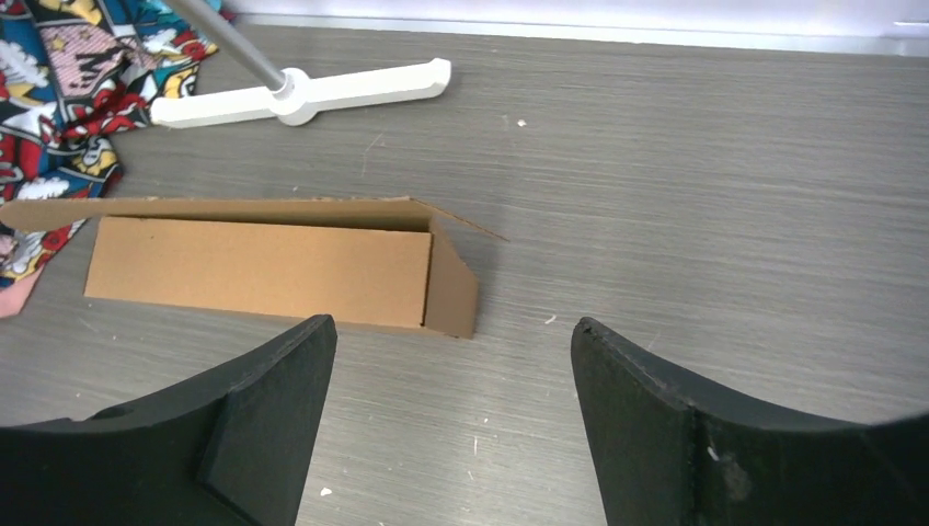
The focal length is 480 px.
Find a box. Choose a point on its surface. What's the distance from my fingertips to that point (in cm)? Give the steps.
Where the fingertips would meet: pixel (449, 326), depth ≈ 14.9 cm
Box: pixel (353, 260), depth ≈ 30.4 cm
Forward = object depth - fingertip depth = 30.4 - 14.9 = 15.5 cm
Right of the fingertips ≈ -6.5 cm
Down from the fingertips ≈ -2.3 cm
Straight-line distance = sqrt(forward^2 + right^2 + down^2) = sqrt(15.5^2 + (-6.5)^2 + (-2.3)^2) = 17.0 cm
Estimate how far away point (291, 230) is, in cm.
31.5
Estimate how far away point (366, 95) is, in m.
0.508
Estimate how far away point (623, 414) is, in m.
0.103
